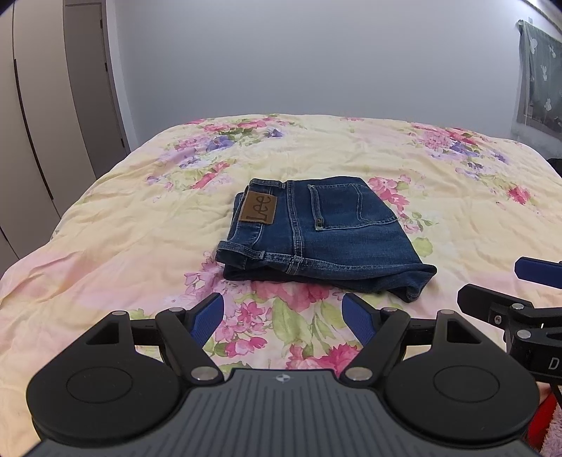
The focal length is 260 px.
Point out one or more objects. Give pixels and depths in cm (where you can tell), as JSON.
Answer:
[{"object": "floral bedspread", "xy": [123, 239], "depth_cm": 40.4}, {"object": "green curtain", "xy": [541, 77]}]

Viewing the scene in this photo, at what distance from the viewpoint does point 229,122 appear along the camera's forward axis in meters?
0.987

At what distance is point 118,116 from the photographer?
7.248 feet

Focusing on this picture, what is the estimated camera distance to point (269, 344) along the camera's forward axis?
0.270 m

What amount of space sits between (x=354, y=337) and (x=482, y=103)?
232.7cm

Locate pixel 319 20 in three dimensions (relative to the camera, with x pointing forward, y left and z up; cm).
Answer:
(149.3, -28.7, 164.4)

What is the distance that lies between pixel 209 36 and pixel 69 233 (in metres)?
2.184

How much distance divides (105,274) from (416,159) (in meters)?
0.747

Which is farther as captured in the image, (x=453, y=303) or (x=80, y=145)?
(x=80, y=145)

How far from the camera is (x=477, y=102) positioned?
59.12 inches

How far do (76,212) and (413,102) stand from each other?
7.207ft

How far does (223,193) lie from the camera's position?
0.501m

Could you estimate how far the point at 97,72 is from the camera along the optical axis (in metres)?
1.722

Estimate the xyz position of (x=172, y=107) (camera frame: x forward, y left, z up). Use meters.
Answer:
(2.244, 1.098, 1.279)

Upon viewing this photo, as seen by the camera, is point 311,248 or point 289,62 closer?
point 311,248

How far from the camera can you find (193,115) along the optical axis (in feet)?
7.414

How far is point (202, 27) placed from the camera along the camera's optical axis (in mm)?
1681

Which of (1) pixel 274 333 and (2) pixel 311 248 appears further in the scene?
(2) pixel 311 248
